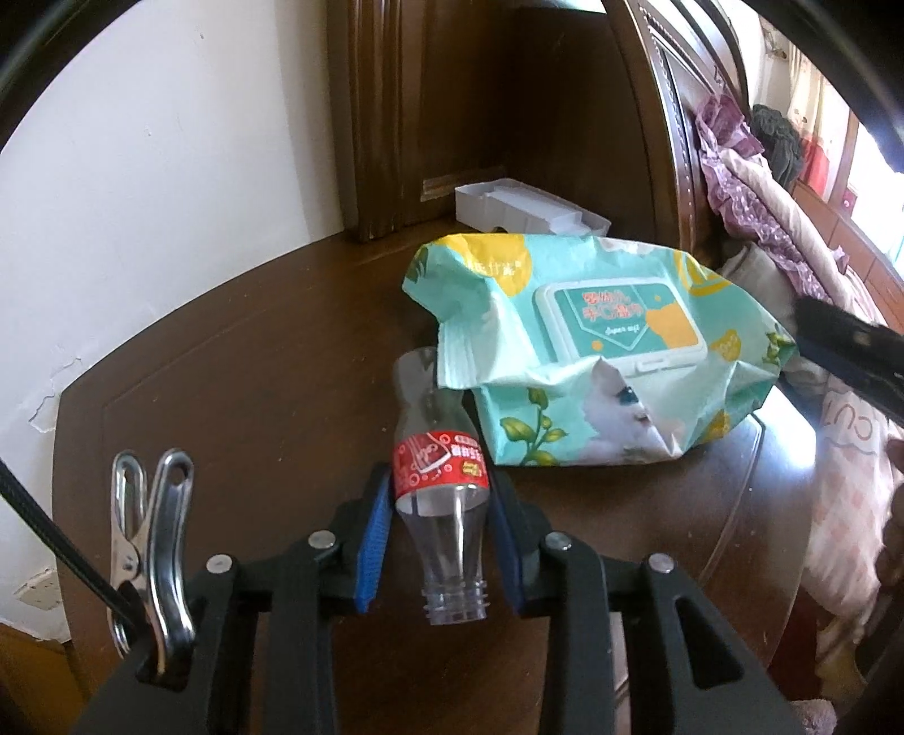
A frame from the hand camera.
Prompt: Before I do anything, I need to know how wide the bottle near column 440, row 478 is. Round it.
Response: 3 centimetres

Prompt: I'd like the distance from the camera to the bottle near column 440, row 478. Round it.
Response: 10 centimetres

